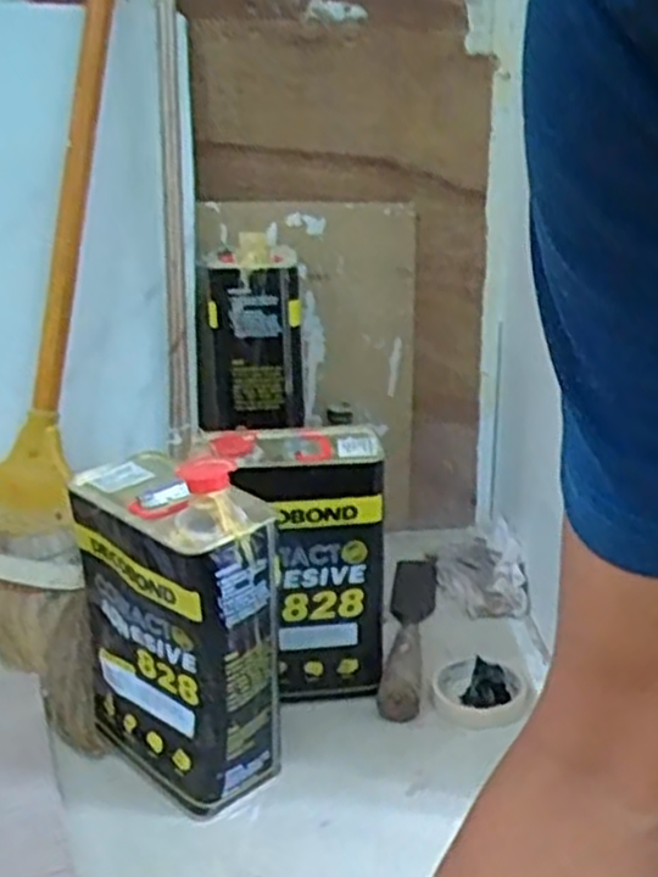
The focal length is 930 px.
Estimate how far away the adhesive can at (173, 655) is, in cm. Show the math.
Opposite edges: (163, 454), (205, 816)
True span ≈ 29.9 cm
Span in the image = √((205 - 163)² + (816 - 454)²) = 364 px
Depth = focal length × true span / span in the image = 930 × 29.9 / 364 = 76.4 cm
